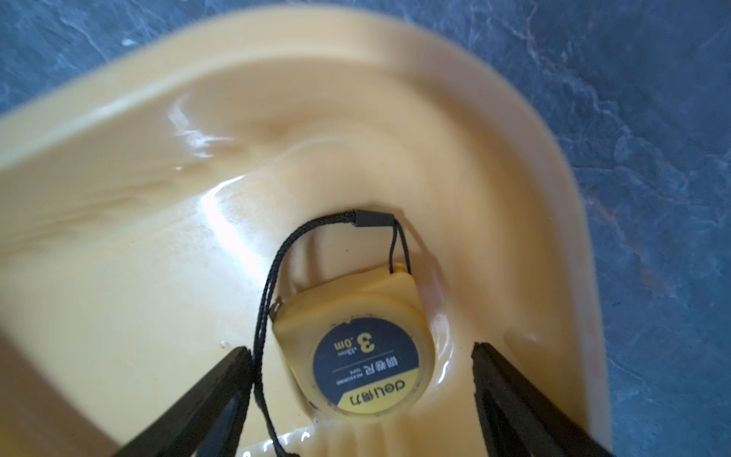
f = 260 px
How far does the camera sit from point x=614, y=35? Report lengths in cm. Roughly is fine. Answer in a sentence.
Measured from the camera, point x=614, y=35 is 10 centimeters away.
Is it point x=383, y=176 or point x=273, y=432 that's closer to the camera? Answer in a sentence.
Depth-wise, of point x=383, y=176 and point x=273, y=432, the nearer is point x=383, y=176.
Depth to point x=94, y=275, please. Report lengths in cm. Roughly is fine. Answer in a sentence.
The camera is separated from point x=94, y=275 by 11 centimeters.
How far from the camera would you say point x=140, y=417 is? Report lengths in cm. Roughly is fine. Answer in a sentence.
From where the picture was taken, point x=140, y=417 is about 13 centimeters away.
Less than 20 centimeters from the camera: is that where point x=374, y=267 is? Write 1 for yes and 0 for no.
1
